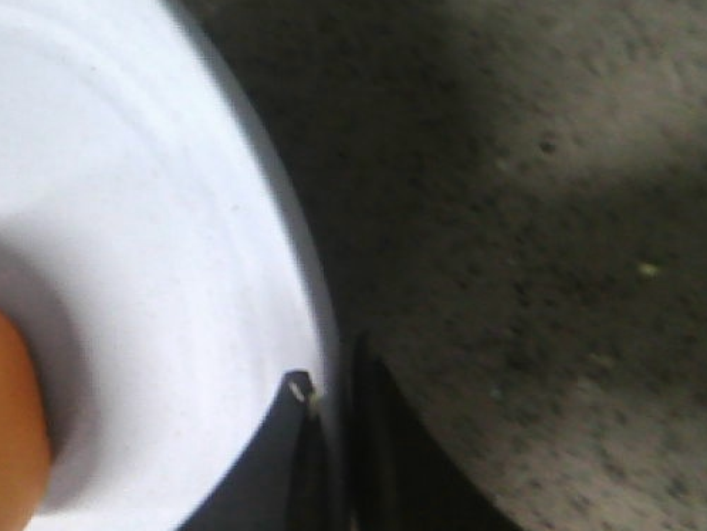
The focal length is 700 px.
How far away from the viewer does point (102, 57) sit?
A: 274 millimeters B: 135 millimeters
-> B
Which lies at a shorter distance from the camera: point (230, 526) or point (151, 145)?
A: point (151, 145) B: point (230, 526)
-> B
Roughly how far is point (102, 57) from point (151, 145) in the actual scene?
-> 20 millimeters
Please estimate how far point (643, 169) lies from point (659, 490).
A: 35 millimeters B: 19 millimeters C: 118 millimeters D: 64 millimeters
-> D
